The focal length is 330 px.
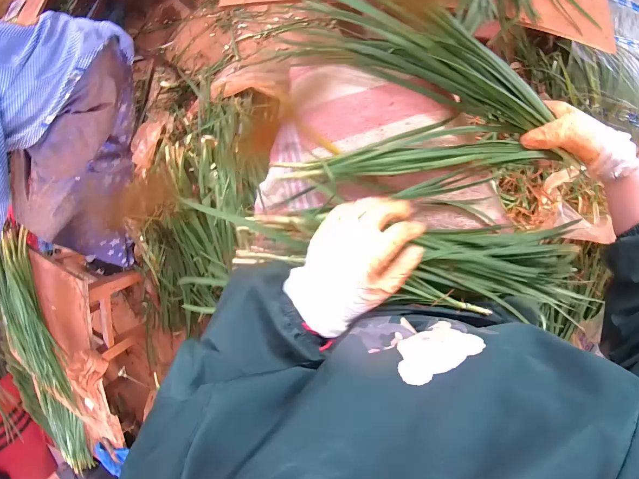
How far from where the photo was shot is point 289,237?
0.36 metres

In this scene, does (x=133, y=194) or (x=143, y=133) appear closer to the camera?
(x=143, y=133)

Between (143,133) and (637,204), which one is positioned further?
(143,133)

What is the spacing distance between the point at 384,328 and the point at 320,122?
0.751 feet

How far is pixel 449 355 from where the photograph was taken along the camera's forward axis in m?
0.23

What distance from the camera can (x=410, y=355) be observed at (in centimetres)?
23.2

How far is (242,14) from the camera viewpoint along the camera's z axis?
0.83 meters

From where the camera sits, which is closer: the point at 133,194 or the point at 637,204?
the point at 637,204

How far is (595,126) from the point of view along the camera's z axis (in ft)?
0.82

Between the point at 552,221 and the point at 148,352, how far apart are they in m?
1.26

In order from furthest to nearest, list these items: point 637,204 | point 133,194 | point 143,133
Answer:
point 133,194 → point 143,133 → point 637,204

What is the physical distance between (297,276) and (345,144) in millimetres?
153

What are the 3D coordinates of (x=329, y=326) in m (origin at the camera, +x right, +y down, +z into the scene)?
(0.008, 0.078, 0.293)

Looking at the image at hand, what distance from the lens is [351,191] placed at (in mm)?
368

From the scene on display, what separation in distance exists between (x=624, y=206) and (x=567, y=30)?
1.000 ft

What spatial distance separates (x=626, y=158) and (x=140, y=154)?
34.08 inches

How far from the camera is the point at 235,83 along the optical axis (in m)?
0.70

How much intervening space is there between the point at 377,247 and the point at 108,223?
0.76 meters

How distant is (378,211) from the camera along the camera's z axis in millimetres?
287

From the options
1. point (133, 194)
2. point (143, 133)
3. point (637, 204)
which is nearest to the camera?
point (637, 204)

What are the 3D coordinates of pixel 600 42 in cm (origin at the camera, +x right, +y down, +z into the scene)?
(43.6, -31.4, 31.4)

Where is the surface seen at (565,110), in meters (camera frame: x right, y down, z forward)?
(0.269, -0.142, 0.273)

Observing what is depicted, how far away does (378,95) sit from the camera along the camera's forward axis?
33.6cm
